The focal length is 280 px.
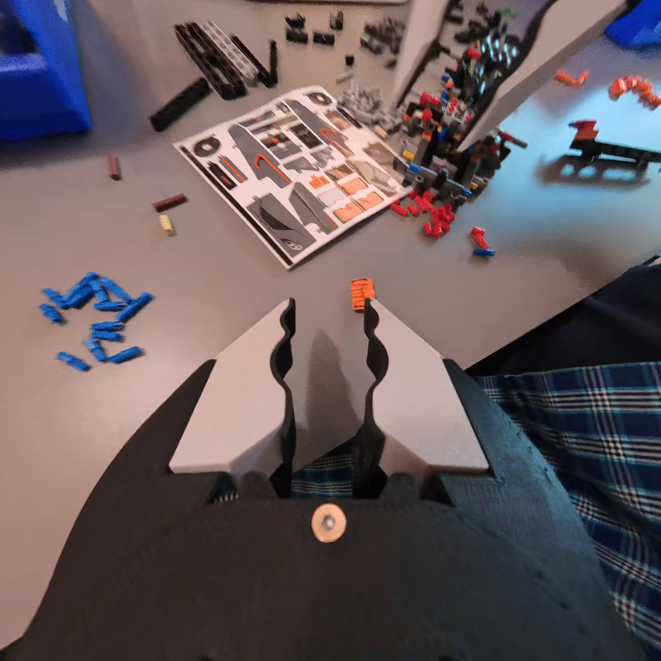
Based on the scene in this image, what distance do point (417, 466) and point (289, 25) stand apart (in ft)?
1.459

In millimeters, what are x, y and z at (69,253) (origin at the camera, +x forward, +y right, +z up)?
(184, -173, 51)

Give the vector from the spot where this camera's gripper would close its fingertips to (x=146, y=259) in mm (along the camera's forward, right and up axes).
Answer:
(37, -125, 33)

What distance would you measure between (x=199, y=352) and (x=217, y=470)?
12.6 centimetres

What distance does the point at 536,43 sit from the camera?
110 mm

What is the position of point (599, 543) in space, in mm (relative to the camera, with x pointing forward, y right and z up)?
(144, 139, -110)

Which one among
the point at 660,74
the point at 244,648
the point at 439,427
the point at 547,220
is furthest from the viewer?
the point at 660,74

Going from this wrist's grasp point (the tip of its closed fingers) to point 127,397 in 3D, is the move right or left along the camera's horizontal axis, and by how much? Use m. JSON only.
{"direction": "left", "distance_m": 0.117}

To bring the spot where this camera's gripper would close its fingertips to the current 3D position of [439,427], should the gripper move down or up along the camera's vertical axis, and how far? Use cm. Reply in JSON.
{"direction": "down", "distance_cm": 4.0}

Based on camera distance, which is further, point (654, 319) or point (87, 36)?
point (87, 36)

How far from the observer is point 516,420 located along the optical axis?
0.202 m

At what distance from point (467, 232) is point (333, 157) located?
134mm

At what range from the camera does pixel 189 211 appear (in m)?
0.206

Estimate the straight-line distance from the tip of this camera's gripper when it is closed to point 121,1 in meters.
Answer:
0.407

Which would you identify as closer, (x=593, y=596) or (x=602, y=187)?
(x=593, y=596)

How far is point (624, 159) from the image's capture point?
0.300 metres

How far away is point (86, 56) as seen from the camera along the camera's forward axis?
0.249 m

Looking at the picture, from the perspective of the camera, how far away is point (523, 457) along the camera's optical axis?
0.209 ft

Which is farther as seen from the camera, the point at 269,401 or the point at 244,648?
the point at 269,401

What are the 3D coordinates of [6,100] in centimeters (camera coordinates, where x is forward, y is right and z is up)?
(17.5, -20.4, 14.5)

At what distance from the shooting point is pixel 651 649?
11.9cm

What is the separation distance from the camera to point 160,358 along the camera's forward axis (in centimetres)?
16.9

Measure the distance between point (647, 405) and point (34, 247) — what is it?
36.4 centimetres

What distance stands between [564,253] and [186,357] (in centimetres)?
31.1

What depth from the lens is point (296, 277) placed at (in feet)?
0.656

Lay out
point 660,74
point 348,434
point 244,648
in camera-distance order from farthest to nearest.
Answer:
point 660,74
point 348,434
point 244,648

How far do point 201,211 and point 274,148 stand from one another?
3.48 inches
